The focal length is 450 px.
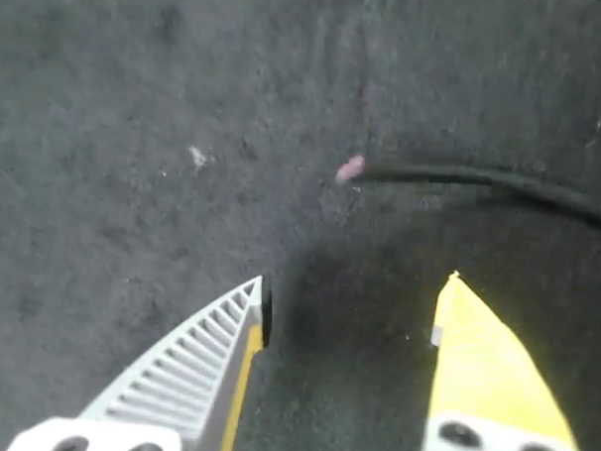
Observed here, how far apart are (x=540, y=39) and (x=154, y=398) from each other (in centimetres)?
13.9

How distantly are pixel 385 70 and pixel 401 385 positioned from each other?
9.5 centimetres

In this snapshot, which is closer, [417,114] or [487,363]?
[487,363]

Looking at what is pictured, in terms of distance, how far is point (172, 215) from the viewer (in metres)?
0.14

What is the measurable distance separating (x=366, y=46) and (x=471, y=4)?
33 millimetres

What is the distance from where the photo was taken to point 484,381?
0.287 ft

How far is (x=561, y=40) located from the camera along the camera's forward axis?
5.24 inches

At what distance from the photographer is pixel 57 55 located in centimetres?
14.6

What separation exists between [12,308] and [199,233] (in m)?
0.07

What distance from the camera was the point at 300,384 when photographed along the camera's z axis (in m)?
0.14

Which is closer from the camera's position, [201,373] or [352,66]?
[201,373]

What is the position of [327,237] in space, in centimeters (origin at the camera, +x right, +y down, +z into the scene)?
(0.8, 0.4, 13.9)

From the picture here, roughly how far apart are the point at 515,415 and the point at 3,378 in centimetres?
15.2

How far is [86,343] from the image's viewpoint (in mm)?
145

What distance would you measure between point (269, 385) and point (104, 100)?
0.10m

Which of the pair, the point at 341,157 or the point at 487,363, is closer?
the point at 487,363

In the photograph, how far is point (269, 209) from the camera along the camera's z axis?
5.52 inches

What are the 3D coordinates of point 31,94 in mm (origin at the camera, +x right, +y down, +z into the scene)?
(-89, -43, 147)

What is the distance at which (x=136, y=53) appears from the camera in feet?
0.47

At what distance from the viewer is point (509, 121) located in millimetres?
134

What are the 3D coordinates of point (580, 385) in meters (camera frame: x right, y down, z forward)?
(0.082, 0.047, 0.134)
